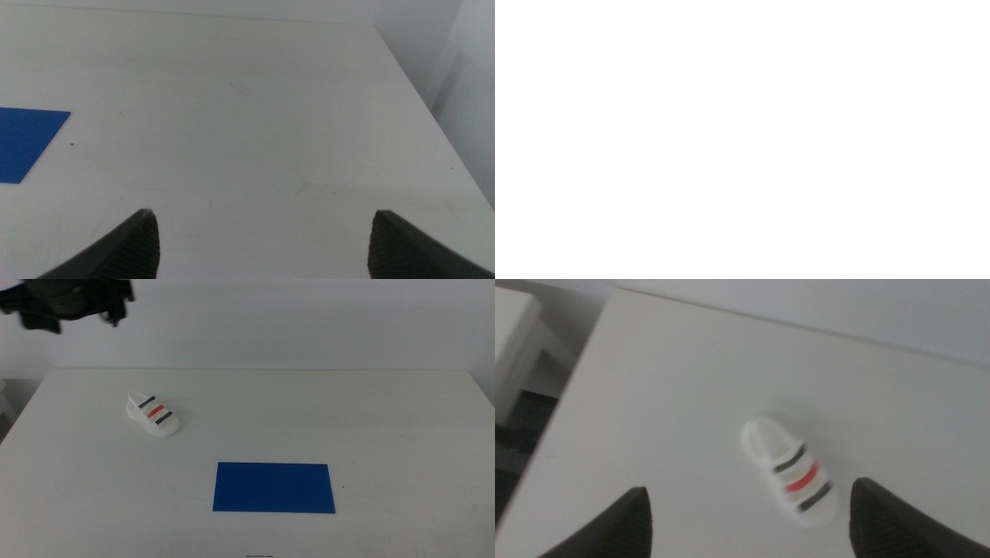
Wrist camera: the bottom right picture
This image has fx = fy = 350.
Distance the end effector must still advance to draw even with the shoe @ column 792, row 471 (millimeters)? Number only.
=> 195
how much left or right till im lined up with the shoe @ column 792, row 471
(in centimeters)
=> 4.5 to the right
